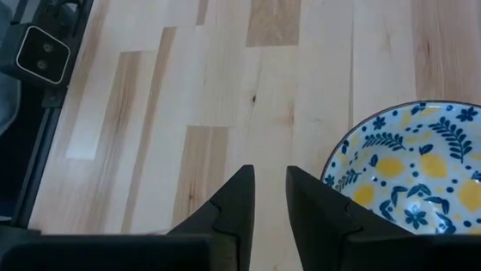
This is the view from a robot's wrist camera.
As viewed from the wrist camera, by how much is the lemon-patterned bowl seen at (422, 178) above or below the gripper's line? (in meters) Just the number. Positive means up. -0.035
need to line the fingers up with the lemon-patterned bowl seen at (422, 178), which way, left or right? right
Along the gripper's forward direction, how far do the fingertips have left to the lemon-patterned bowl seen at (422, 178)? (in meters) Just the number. 0.058
